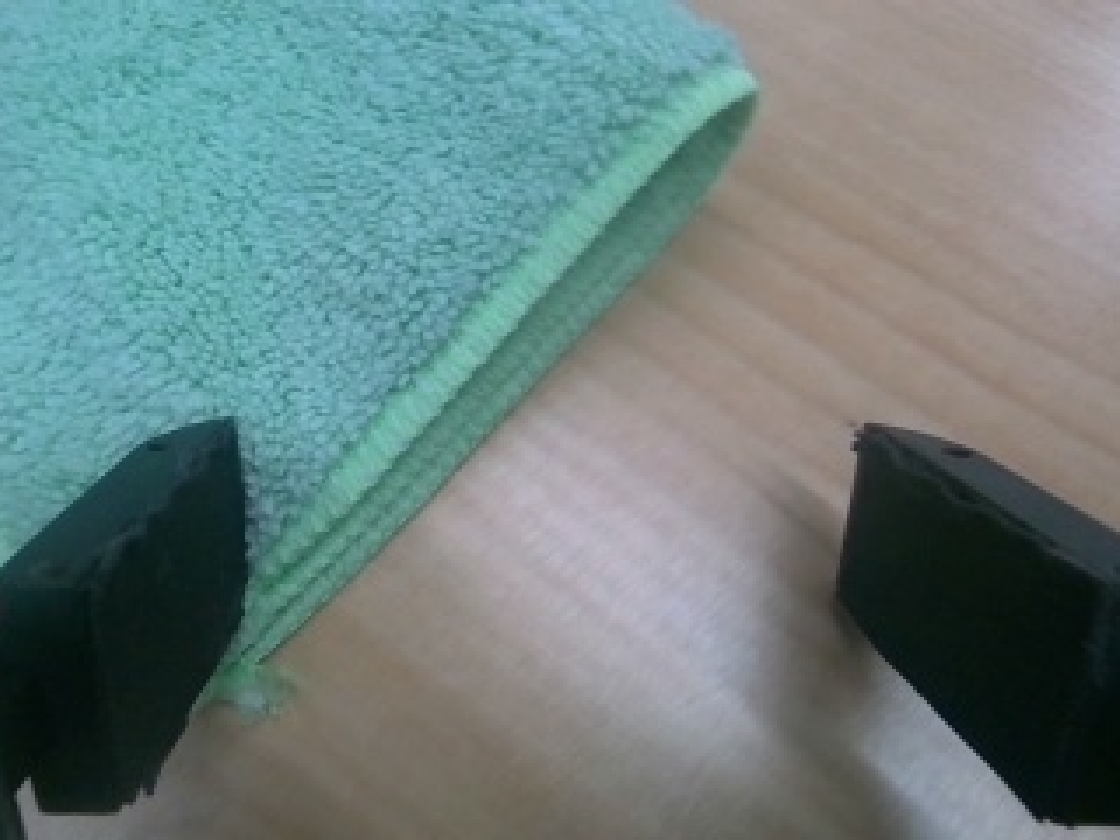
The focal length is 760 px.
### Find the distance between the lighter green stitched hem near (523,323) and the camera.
9.8 cm

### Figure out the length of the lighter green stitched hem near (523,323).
9.0 cm

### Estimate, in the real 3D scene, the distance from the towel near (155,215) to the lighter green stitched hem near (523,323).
5.3 cm

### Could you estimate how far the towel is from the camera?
10.5 cm

